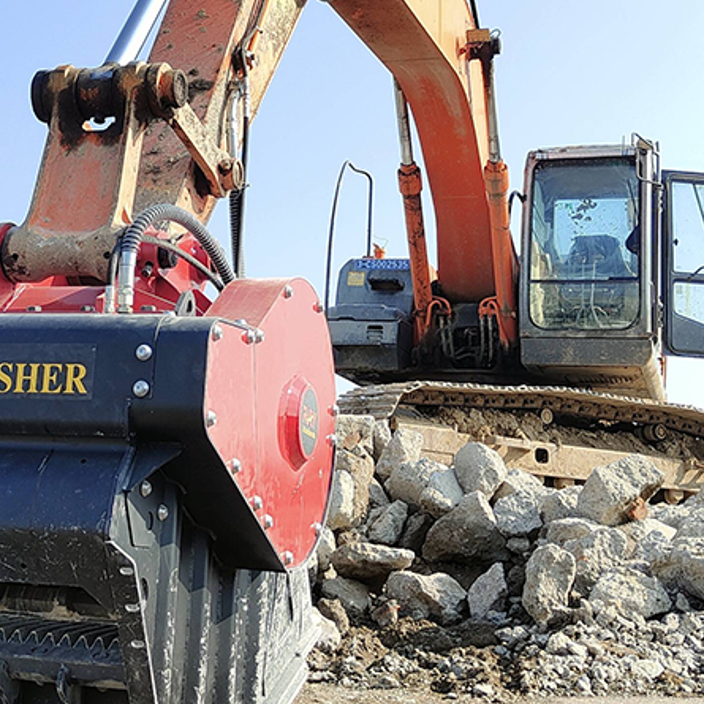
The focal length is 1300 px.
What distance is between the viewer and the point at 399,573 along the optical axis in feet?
18.3

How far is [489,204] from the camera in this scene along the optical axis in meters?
8.41

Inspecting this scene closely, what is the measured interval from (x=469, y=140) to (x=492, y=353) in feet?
5.35

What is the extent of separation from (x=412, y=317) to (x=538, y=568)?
4074 mm

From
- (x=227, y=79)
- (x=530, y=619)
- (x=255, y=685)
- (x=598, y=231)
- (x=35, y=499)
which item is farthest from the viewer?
(x=598, y=231)

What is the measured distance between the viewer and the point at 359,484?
605 cm

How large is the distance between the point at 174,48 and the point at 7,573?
2161mm

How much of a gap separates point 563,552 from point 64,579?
2878 millimetres

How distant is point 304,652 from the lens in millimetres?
4136

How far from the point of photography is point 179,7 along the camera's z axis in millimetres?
4561

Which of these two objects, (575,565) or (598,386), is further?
(598,386)

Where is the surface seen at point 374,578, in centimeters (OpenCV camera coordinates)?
(9, 97, 567)

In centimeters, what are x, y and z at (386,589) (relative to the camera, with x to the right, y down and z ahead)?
(14, 100, 557)

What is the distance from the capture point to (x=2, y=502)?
9.66ft

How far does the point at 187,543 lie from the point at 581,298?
5.65m

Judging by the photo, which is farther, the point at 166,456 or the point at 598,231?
the point at 598,231

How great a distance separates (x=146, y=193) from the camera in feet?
13.5

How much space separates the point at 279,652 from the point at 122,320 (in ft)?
4.25

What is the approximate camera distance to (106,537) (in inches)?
112

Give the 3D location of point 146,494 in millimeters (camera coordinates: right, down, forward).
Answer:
(-475, 329, 2991)

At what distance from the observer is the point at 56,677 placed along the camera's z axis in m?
3.04

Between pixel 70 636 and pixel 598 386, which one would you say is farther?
pixel 598 386

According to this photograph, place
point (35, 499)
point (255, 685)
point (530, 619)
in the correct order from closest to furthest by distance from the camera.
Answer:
1. point (35, 499)
2. point (255, 685)
3. point (530, 619)
